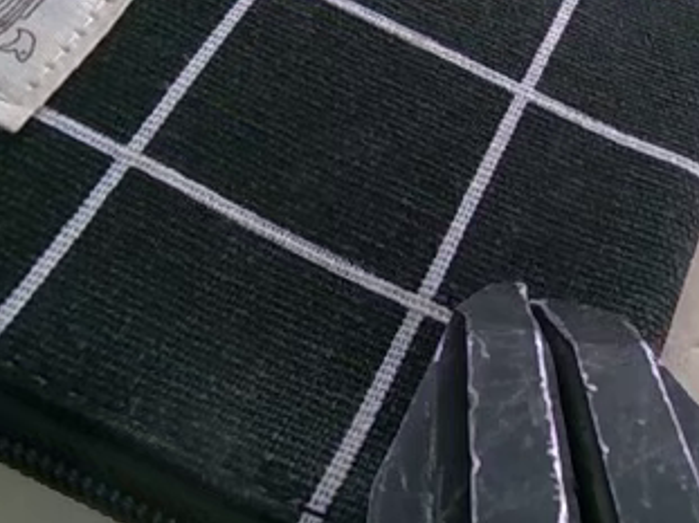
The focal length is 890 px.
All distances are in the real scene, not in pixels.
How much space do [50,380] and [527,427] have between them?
5.2 centimetres

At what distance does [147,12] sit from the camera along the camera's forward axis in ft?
0.402

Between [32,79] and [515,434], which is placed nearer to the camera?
[515,434]

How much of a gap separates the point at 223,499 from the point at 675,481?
0.149 ft

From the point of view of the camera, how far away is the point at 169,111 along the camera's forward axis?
115 mm

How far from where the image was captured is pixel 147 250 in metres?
0.104

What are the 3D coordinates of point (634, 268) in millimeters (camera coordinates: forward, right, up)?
(108, 36, -1)

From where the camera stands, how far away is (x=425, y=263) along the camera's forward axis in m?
0.106

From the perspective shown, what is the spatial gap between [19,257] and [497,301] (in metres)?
0.053

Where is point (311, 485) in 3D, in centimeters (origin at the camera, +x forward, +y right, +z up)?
(8.9, -0.4, -2.2)

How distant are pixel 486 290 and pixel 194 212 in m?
0.036

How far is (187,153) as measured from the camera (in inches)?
4.39

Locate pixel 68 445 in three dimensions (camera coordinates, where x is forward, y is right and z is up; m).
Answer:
(0.095, -0.028, -0.019)

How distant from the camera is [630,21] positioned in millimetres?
130

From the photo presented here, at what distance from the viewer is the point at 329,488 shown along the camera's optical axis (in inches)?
3.50

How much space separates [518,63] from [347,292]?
45 millimetres

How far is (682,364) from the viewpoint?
121 mm

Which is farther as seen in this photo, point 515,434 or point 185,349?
point 185,349

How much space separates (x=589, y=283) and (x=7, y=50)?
79 millimetres

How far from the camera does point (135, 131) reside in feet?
0.370
